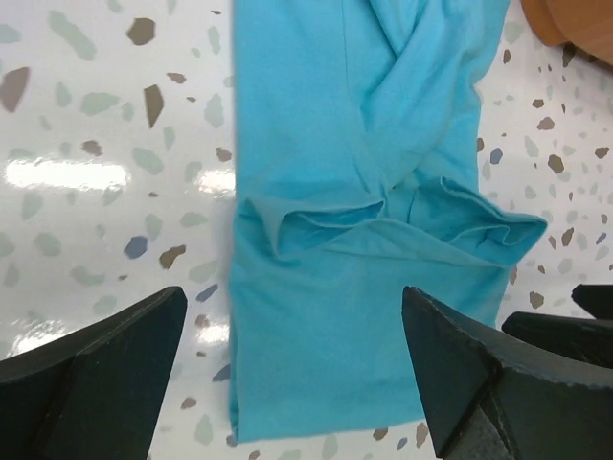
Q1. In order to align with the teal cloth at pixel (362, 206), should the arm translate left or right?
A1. Right

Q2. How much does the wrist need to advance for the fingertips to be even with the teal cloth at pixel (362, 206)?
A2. Approximately 8.4 cm

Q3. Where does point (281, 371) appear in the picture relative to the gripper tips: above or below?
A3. Below

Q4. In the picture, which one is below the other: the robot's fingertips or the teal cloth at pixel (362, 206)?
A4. The robot's fingertips

